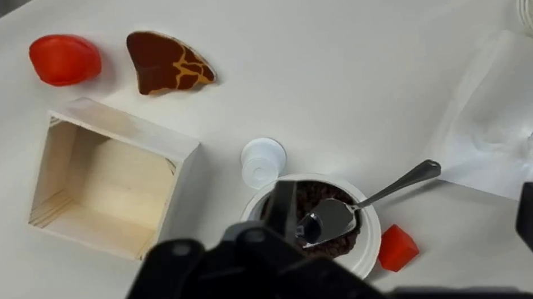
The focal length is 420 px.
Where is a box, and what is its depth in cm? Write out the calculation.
Pixel: (116, 174)
Endpoints: (95, 248), (139, 118)
Span in pixels = √((139 − 95)² + (248 − 118)²) = 137 px
Physical span ≈ 14.8 cm
Distance = focal length × physical span ÷ span in pixels = 420 × 14.8 ÷ 137 = 45.4 cm
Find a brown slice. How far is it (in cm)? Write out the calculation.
Pixel: (172, 67)
Endpoints: (134, 64), (200, 55)
Span in pixels = √((200 − 134)² + (64 − 55)²) = 67 px
Physical span ≈ 7.0 cm
Distance = focal length × physical span ÷ span in pixels = 420 × 7.0 ÷ 67 = 43.9 cm
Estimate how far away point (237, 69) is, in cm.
44.6
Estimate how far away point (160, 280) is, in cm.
9.6
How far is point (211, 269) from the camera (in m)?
0.11
